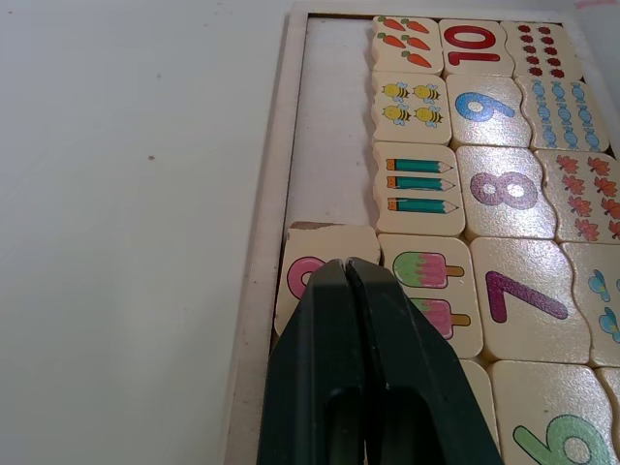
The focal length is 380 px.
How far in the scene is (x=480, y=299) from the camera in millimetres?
102

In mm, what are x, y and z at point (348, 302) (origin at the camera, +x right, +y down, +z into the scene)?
(8, 14, 77)

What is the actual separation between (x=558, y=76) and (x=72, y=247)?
0.603 feet

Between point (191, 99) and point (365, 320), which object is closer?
point (365, 320)

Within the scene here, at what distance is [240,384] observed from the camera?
9.5 centimetres

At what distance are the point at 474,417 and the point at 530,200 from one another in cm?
8.4

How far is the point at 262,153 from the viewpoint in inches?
5.21

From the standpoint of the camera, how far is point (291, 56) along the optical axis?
0.156 metres

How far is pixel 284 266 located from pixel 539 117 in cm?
10.6

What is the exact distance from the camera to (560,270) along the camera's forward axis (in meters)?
0.107

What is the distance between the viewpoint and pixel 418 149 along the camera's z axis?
128 mm

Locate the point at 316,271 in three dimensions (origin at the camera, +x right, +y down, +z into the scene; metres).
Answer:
(0.001, 0.010, 0.094)

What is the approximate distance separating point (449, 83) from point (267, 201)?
83 millimetres

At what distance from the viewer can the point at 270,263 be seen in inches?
4.37

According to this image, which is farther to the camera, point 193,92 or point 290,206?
point 193,92

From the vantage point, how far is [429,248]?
0.110 meters

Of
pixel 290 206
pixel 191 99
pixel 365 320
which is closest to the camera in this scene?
pixel 365 320

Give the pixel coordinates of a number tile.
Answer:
(303, 249)
